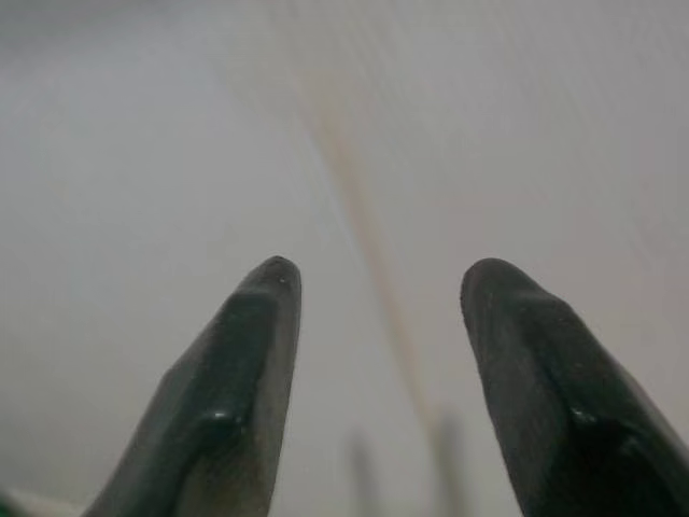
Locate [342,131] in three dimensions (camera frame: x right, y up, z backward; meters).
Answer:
(0.001, 0.042, -0.150)

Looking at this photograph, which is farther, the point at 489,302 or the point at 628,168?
the point at 628,168

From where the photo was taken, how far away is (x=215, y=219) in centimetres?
19.6

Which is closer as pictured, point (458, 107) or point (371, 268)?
point (458, 107)

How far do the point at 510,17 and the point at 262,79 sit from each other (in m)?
0.078

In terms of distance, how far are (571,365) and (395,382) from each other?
17.0cm

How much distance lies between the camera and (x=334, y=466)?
31.6 centimetres

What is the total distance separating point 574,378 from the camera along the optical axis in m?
0.060

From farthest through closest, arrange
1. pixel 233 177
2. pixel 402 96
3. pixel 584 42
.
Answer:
pixel 233 177
pixel 402 96
pixel 584 42

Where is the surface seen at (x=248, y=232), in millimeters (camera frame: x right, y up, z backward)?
(-41, 10, -194)

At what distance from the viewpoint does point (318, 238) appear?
0.183 metres

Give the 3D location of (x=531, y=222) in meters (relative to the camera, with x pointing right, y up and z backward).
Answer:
(0.063, 0.011, -0.145)

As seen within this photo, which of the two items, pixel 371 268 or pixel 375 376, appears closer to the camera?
pixel 371 268

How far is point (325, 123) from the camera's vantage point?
15.0 cm

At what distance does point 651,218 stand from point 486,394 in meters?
0.089

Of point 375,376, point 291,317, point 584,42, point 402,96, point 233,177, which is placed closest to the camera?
point 291,317

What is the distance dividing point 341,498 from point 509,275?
0.321 m

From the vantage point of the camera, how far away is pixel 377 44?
0.128 m

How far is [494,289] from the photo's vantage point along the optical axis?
0.085 m

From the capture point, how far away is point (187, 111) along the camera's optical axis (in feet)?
0.541

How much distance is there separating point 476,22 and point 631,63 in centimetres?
4.0

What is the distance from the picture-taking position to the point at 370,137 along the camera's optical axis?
0.483ft
